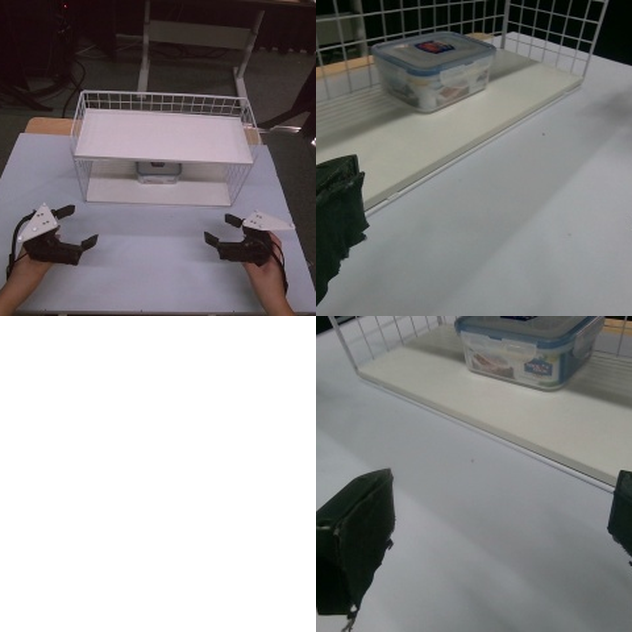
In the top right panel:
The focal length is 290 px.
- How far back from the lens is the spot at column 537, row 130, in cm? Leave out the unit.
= 32.1
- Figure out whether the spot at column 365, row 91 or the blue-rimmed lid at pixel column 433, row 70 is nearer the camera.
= blue-rimmed lid at pixel column 433, row 70
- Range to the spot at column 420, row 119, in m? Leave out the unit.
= 0.294
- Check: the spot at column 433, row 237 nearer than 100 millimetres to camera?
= No.
